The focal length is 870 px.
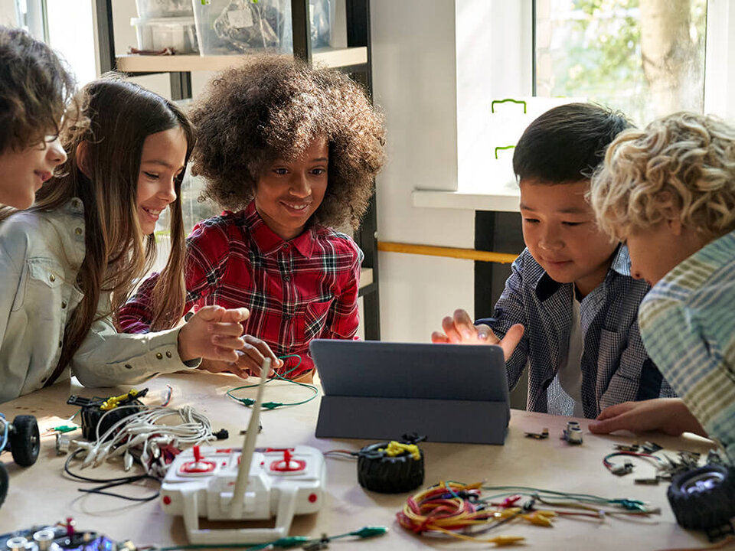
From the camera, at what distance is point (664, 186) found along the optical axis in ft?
3.13

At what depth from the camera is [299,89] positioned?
1.76m

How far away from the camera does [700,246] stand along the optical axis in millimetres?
941

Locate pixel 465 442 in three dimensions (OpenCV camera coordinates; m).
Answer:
(0.12, 0.20, 1.04)

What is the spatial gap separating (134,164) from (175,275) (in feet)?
0.69

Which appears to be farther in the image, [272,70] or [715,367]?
[272,70]

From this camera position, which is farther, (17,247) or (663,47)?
(663,47)

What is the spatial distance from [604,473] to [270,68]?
117cm

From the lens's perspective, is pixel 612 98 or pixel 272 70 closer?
pixel 272 70

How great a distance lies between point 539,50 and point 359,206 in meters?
0.88

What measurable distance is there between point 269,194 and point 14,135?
0.64m

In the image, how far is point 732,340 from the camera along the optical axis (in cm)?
81

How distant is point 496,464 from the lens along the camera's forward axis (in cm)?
99

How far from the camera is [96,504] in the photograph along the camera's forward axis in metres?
0.92

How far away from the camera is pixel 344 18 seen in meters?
2.36

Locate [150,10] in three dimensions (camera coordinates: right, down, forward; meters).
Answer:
(-0.55, -0.67, 2.21)

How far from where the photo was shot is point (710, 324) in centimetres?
82

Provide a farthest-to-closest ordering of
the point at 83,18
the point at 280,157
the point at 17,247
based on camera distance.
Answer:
1. the point at 83,18
2. the point at 280,157
3. the point at 17,247

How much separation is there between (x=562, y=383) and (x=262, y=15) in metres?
1.13

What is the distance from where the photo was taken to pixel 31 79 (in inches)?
45.8

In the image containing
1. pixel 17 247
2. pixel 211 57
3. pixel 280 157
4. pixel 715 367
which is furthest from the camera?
pixel 211 57

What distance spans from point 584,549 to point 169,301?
96cm

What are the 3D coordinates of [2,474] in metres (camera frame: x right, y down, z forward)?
(-0.38, 0.20, 0.90)
